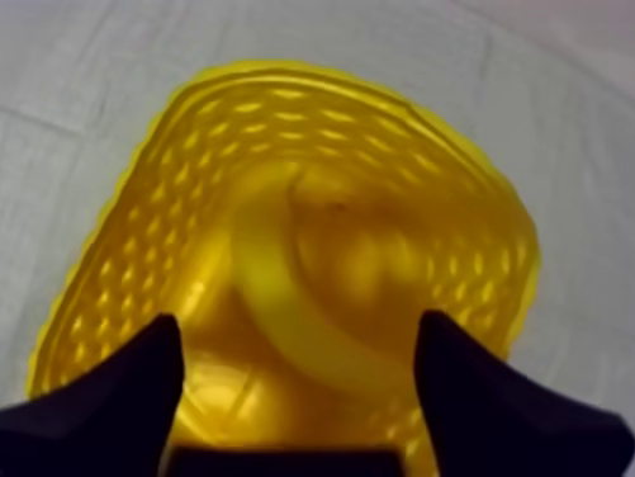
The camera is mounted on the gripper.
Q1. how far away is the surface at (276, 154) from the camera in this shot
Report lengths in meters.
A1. In this image, the depth of the surface at (276, 154) is roughly 0.247 meters.

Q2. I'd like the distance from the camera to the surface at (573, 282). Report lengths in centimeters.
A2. The camera is separated from the surface at (573, 282) by 30.4 centimeters.

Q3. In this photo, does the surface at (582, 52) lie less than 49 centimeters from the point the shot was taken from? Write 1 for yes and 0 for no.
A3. 1

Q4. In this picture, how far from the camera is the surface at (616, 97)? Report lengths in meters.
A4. Measured from the camera, the surface at (616, 97) is 0.330 meters away.

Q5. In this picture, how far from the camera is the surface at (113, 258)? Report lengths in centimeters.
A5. The z-distance from the camera to the surface at (113, 258) is 20.1 centimeters.

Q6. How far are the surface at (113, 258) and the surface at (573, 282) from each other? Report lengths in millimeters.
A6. The real-world distance between the surface at (113, 258) and the surface at (573, 282) is approximately 284 millimeters.

